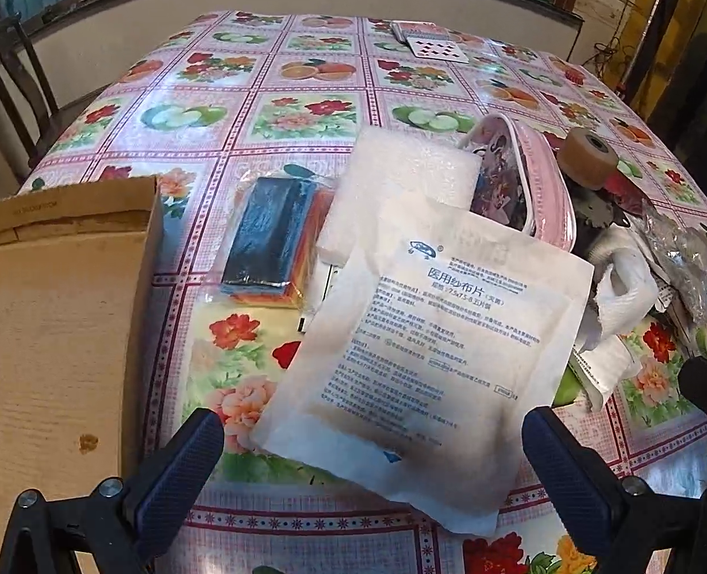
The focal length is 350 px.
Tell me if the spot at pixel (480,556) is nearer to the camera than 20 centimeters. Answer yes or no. yes
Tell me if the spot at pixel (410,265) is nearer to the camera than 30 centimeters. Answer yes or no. yes
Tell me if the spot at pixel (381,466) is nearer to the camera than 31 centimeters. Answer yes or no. yes
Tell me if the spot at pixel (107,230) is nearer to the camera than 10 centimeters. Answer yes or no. no
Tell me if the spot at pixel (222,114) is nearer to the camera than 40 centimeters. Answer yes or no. yes
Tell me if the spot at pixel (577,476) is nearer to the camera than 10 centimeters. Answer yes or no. yes
